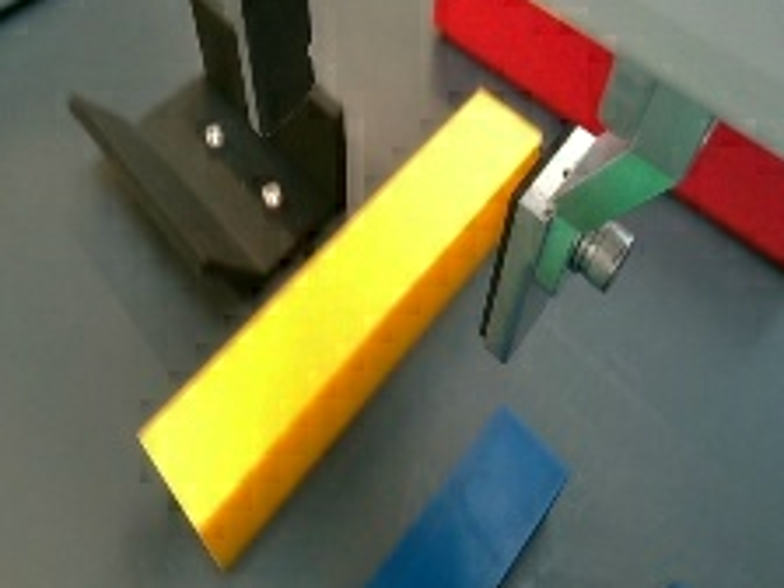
Q: Which vertical edge of the frame is not the closest one to the yellow bar at column 232, row 446, left or right?
(A) left
(B) right
A: (B) right
Q: To drag the yellow bar at column 232, row 446 toward the middle of the image, which side of it do you hold, left or right?
(A) right
(B) left
A: (A) right
